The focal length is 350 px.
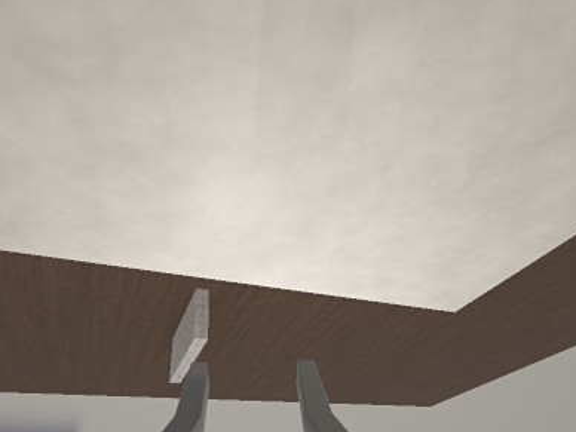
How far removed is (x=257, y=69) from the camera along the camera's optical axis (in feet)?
1.074

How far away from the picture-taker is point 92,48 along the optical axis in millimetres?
287

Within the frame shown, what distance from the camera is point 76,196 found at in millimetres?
405

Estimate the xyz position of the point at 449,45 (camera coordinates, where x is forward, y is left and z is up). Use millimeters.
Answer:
(343, -147, 159)

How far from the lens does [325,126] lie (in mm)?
389

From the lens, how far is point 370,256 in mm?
589

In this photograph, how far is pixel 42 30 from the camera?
0.270 meters

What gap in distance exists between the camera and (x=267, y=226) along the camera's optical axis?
498mm

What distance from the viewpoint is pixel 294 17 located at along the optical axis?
30.0cm

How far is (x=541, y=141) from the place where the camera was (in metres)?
0.455
